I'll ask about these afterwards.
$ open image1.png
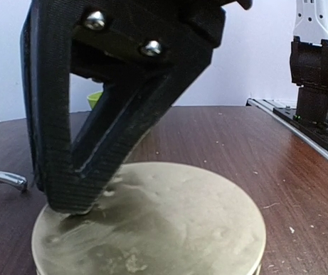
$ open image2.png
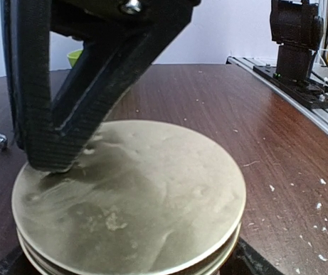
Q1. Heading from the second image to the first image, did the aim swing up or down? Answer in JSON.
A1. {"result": "up"}

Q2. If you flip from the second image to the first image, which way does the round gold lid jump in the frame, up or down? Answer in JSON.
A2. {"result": "down"}

